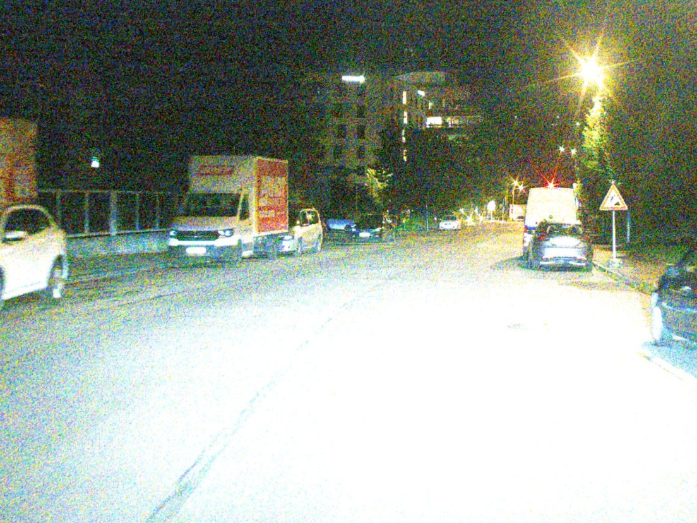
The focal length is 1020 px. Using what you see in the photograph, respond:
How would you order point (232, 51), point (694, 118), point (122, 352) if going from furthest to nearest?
point (232, 51)
point (694, 118)
point (122, 352)

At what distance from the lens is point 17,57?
38141mm

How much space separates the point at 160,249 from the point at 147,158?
156 inches

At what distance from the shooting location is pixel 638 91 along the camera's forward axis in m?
37.8

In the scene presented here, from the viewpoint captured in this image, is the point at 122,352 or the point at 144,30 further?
the point at 144,30

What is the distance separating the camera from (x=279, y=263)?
32.3m

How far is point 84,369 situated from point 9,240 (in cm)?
576

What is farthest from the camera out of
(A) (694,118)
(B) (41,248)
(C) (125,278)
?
(A) (694,118)

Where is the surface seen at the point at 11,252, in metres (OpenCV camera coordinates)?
(-5.02, -0.14, 15.54)

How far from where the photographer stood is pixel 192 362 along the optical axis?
11219 millimetres

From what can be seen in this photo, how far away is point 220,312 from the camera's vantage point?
54.5 ft

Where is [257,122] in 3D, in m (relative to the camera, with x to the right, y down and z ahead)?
(-3.37, -4.93, 37.88)

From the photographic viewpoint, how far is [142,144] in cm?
3779

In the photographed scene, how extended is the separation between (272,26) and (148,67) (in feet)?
16.6

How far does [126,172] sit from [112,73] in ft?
17.5

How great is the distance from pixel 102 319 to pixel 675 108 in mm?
26935

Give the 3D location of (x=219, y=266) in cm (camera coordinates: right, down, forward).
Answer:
(-378, 12, 3020)

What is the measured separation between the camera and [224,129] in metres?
37.9

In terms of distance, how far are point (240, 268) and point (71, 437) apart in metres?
21.3

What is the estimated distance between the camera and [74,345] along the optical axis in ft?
40.9

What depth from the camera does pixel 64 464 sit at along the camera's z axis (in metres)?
6.61

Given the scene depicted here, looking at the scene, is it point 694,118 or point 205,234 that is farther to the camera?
point 694,118

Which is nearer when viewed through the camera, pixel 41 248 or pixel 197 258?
pixel 41 248
